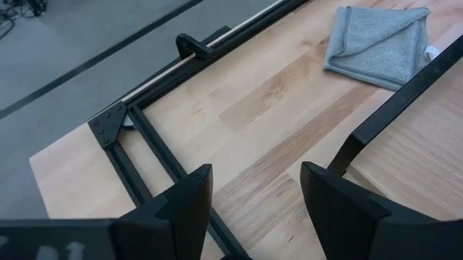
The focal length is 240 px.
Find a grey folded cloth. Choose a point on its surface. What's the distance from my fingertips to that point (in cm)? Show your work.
Where the fingertips would meet: at (255, 173), depth ~ 11.0 cm
Grey folded cloth: at (376, 44), depth ~ 38.9 cm
Forward = object depth - fingertip depth = 38.9 - 11.0 = 27.9 cm
Right of the fingertips ~ 22.9 cm
Down from the fingertips ~ -16.7 cm
Straight-line distance = sqrt(forward**2 + right**2 + down**2) = sqrt(27.9**2 + 22.9**2 + (-16.7)**2) = 39.8 cm
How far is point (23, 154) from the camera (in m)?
1.367
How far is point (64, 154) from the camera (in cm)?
36.3
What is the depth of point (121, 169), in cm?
32.3
